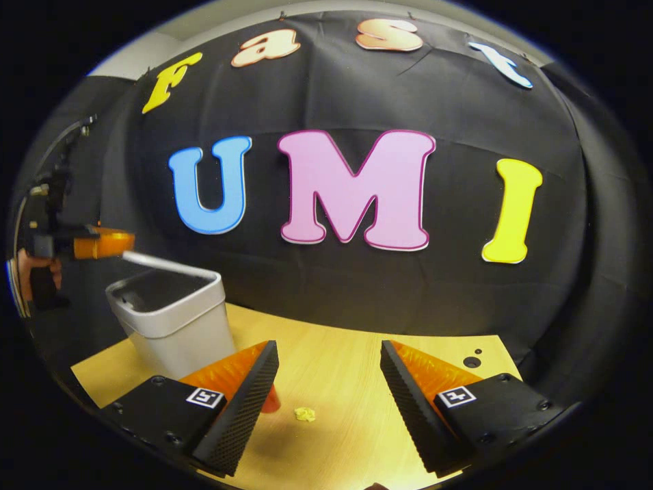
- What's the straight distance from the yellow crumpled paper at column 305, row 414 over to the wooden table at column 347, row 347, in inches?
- approximately 12.8 in
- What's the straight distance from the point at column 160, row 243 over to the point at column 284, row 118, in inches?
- approximately 30.5 in
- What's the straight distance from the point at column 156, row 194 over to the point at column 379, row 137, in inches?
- approximately 33.1 in
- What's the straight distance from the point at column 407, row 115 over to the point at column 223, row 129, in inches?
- approximately 20.8 in
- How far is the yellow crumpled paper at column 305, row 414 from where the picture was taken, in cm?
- approximately 31.8 cm
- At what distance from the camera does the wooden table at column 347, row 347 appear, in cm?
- approximately 62.4 cm
